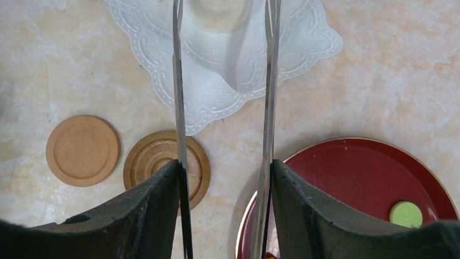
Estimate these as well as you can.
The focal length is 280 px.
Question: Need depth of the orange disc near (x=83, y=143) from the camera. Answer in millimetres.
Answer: 347

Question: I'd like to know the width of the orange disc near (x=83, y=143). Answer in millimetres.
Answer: 90

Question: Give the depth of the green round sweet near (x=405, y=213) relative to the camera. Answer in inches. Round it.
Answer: 15

